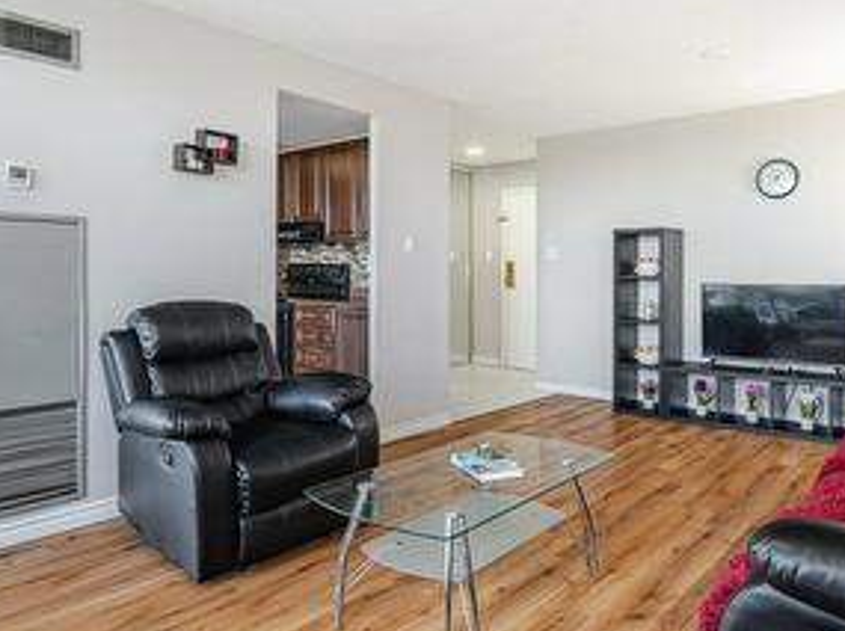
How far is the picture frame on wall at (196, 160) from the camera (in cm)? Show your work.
Edges: (172, 159), (215, 159)
Real size: about 22.5 cm
Size in the image = 215 - 172 = 43 px
Focal length: about 660 px
Depth = focal length * real size / size in the image = 660 * 22.5 / 43 = 345.3 cm
